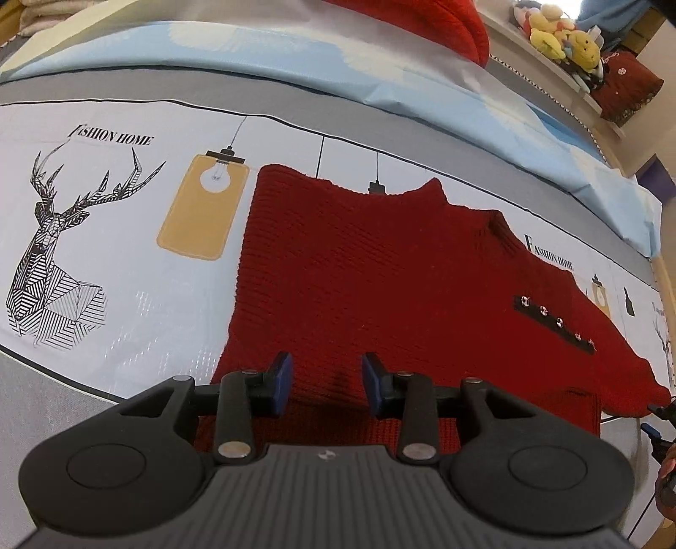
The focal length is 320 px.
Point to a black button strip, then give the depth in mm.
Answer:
(554,323), 299 mm

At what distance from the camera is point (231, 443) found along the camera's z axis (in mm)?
63

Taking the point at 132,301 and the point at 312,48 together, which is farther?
the point at 312,48

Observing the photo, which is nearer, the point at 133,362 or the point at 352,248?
the point at 133,362

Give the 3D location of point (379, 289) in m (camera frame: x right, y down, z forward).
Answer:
(0.038, 0.005, 0.242)

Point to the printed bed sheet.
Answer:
[126,262]

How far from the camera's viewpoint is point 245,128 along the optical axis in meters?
0.313

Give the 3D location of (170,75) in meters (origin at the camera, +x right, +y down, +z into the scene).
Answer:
(-0.220, -0.287, 0.323)

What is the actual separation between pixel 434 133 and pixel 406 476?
1.536ft

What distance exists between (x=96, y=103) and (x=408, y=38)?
0.514 metres

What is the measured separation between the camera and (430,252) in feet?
0.938

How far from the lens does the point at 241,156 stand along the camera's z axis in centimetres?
29.5

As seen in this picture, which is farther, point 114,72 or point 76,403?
point 114,72

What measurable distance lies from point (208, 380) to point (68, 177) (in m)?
0.258

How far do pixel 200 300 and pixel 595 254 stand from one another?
64.7 cm

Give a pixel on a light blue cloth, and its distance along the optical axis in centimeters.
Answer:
(295, 58), 37.7 centimeters

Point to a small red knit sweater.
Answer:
(380, 287)

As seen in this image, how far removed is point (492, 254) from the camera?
31.7 cm

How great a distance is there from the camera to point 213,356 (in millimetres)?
215

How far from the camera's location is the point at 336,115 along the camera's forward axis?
368 mm

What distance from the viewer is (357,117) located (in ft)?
1.243
